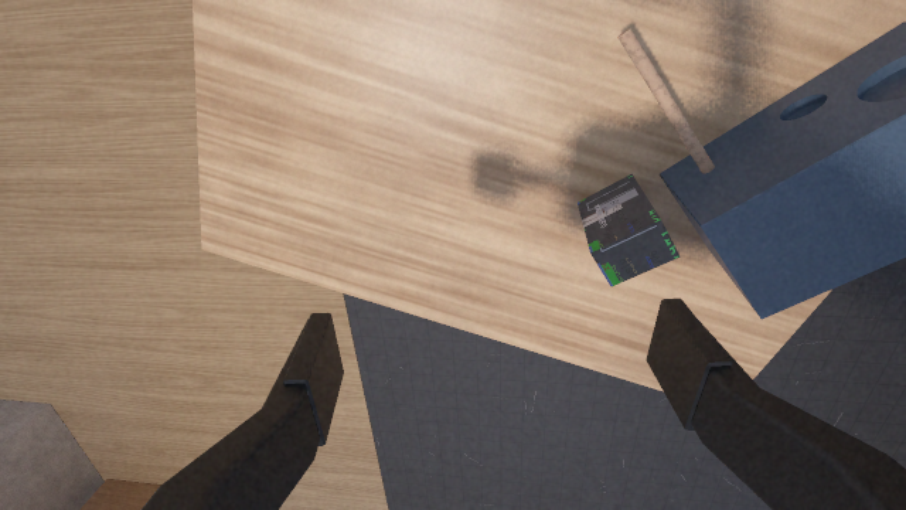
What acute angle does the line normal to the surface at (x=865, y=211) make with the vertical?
0°.
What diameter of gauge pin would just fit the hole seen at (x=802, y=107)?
0.015 meters.
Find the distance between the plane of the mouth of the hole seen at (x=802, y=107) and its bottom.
0.004 meters.
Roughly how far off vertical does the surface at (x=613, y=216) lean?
0°.
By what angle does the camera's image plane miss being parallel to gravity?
60°.
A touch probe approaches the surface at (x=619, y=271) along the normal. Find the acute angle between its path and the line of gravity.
0°.
